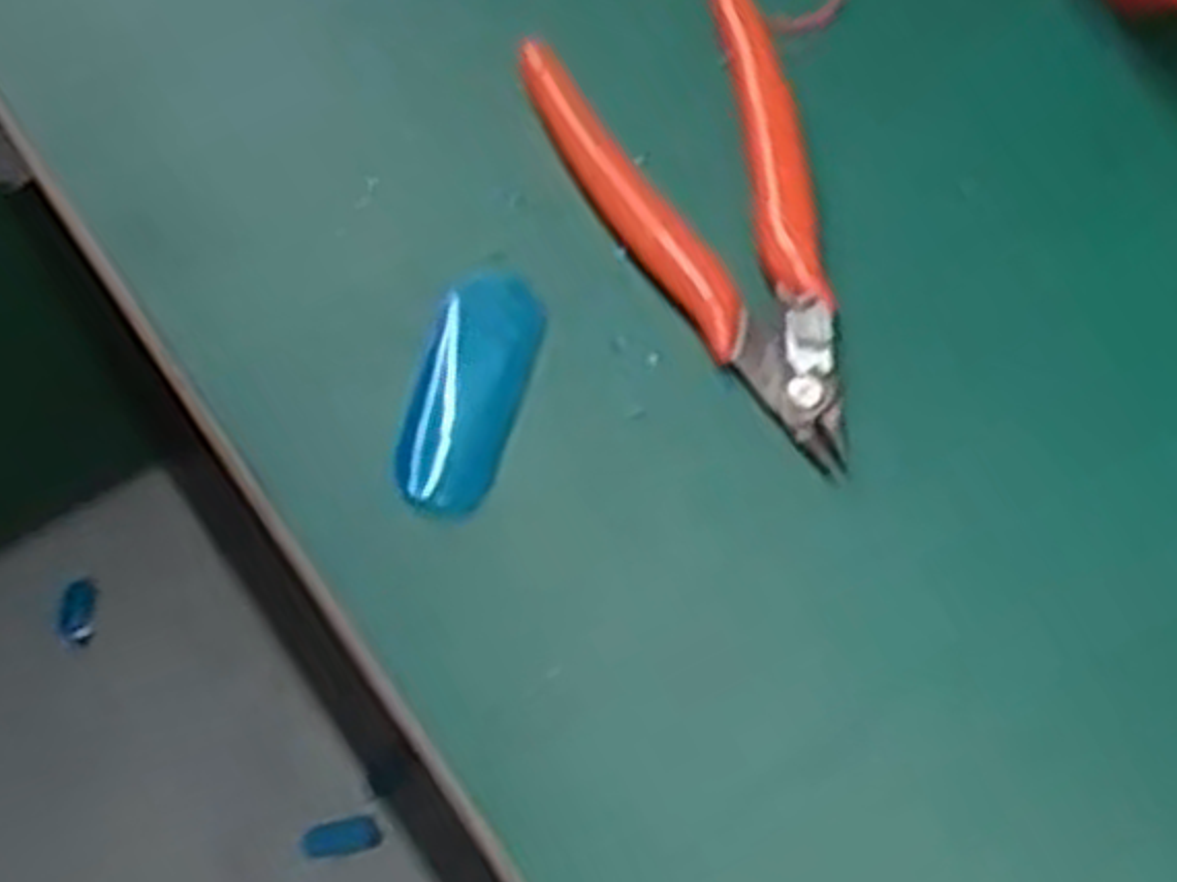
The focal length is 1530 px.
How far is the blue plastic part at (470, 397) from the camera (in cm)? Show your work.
Opposite edges: (506, 274), (427, 515)
Actual span ≈ 5.8 cm
Span in pixels = √((506 − 427)² + (515 − 274)²) = 254 px
Depth = focal length × actual span / span in pixels = 1530 × 5.8 / 254 = 34.9 cm
